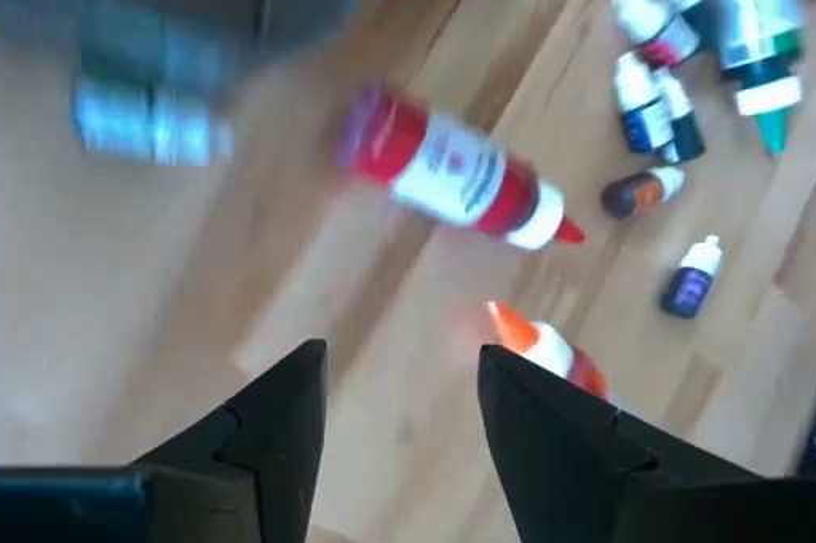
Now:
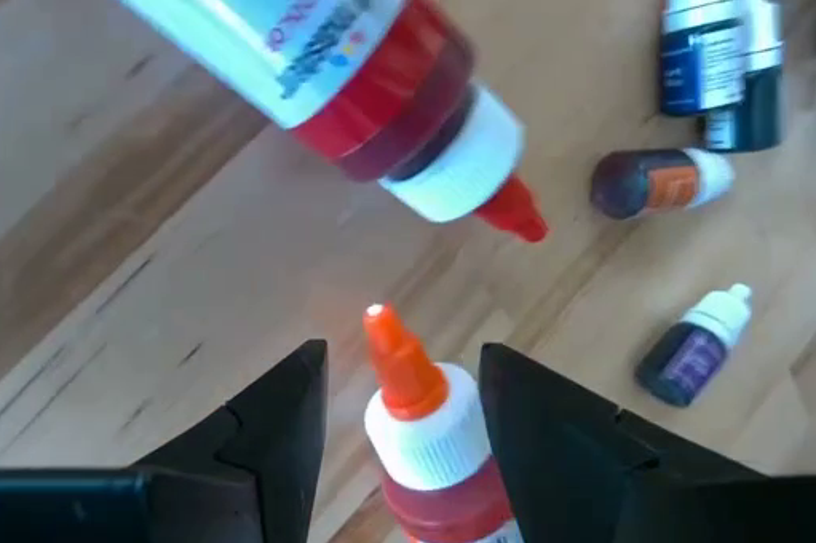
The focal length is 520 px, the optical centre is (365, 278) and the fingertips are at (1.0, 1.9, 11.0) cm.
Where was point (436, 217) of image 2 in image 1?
[531, 248]
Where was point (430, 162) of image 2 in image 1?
[524, 223]
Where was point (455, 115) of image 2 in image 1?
[534, 202]
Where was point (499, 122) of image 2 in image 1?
[552, 198]
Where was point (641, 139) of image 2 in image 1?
[624, 168]
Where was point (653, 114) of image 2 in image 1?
[628, 153]
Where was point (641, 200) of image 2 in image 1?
[631, 206]
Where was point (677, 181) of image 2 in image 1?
[650, 191]
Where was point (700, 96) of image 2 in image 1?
[651, 141]
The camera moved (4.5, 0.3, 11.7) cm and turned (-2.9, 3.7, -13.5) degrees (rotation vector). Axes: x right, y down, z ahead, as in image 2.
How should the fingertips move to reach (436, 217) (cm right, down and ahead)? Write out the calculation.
Same point in image 1: (531, 248)
Lens distortion: small
With the camera's turn undone = (531, 248) rotated by (2.9, -3.7, 13.5) degrees = (501, 258)
Parallax in x = 501 − 436 = 65 px
Pixels from centre = 501 − 365 = 136 px
Depth = (focal length × move right − pixels from centre × move ahead) ÷ parallax = (520 × 4.5 − 136 × 11.7) ÷ 65 = (2340 − 1591.2) ÷ 65 = 748.8 ÷ 65 = 11.5 cm
Right of the camera = (x − centre x) × depth ÷ focal length = (436 − 365) × 11.5 ÷ 520 = 1.6 cm
Down from the camera = (y − centre y) × depth ÷ focal length = (217 − 278) × 11.5 ÷ 520 = -1.3 cm
From the fingertips = (right, down, depth) − fingertips = (1.6, -1.3, 11.5) − (1.0, 1.9, 11.0) = (0.6, -3.2, 0.5) cm
Between the fingers? no
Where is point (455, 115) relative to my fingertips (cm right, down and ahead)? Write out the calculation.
Same point in image 1: (534, 202)
Lens distortion: small
With the camera's turn undone = (534, 202) rotated by (2.9, -3.7, 13.5) degrees = (515, 214)
Parallax in y = 214 − 115 = 99 px
Pixels from centre = 214 − 278 = -64 px
Depth = (focal length × move down − pixels from centre × move ahead) ÷ parallax = (520 × 0.3 − (-64) × 11.7) ÷ 99 = (156 − (-748.8)) ÷ 99 = 904.8 ÷ 99 = 9.1 cm
Right of the camera = (x − centre x) × depth ÷ focal length = (455 − 365) × 9.1 ÷ 520 = 1.6 cm
Down from the camera = (y − centre y) × depth ÷ focal length = (115 − 278) × 9.1 ÷ 520 = -2.9 cm
From the fingertips = (right, down, depth) − fingertips = (1.6, -2.9, 9.1) − (1.0, 1.9, 11.0) = (0.6, -4.8, -1.9) cm
Between the fingers? no
